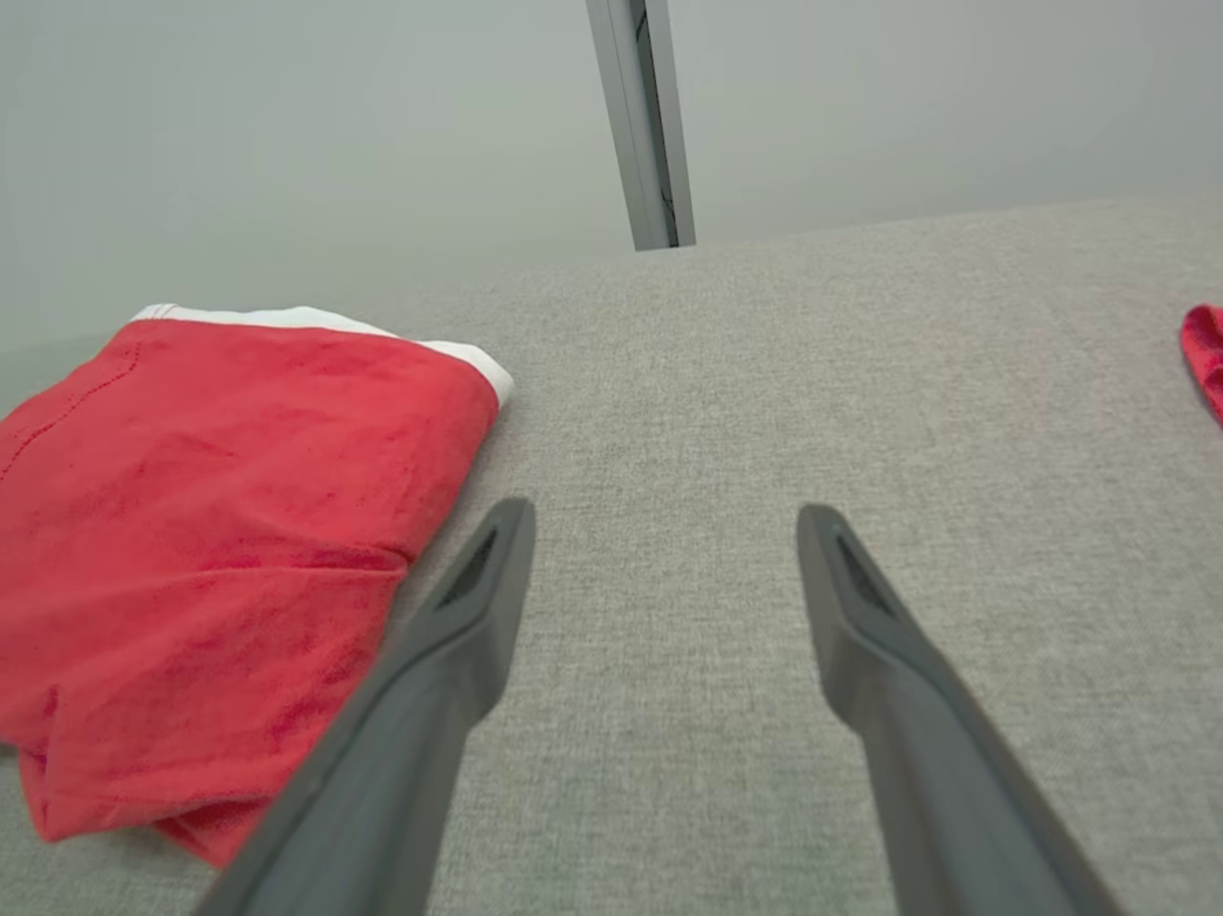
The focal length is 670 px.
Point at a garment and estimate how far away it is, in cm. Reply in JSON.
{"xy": [112, 614], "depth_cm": 15.2}
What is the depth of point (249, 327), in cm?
23.4
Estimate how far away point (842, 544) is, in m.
0.10
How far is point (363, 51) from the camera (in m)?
0.59
